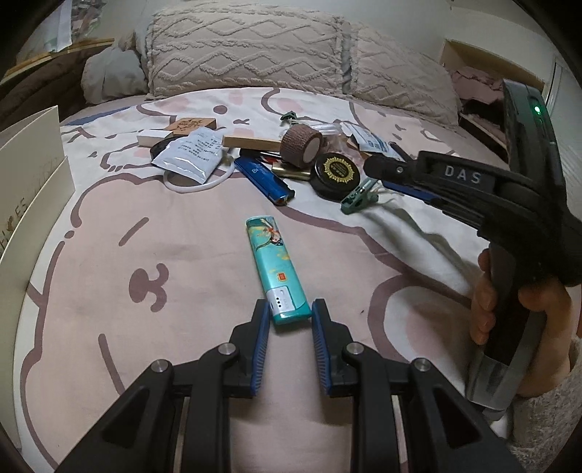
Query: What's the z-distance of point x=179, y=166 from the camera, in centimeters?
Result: 19.4
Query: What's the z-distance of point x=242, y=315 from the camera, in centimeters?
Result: 12.1
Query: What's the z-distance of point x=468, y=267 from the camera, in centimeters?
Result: 16.8
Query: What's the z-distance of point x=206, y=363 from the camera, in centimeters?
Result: 6.8
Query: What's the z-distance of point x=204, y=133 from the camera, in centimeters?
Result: 23.0
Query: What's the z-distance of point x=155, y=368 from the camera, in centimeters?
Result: 6.1
